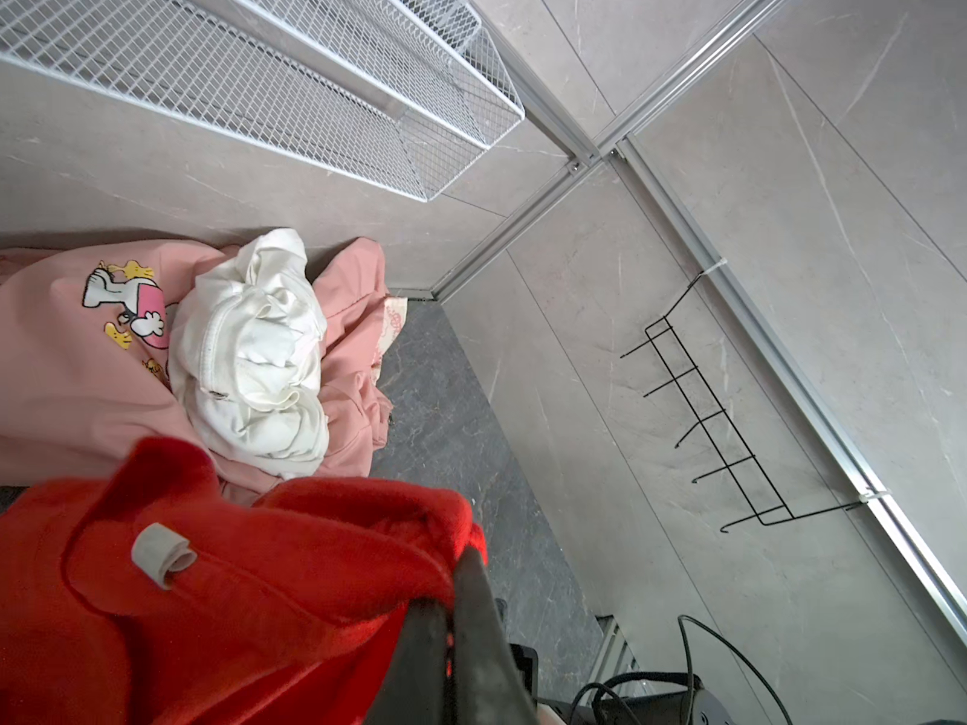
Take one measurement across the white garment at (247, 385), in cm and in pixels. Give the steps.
Actual size ≈ 22.2 cm
Opposite edges: (245, 245), (249, 464)
Apparent size = √((249 - 245)² + (464 - 245)²) = 219 px
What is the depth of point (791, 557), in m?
0.628
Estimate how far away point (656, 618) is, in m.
0.749
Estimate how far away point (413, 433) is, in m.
0.663
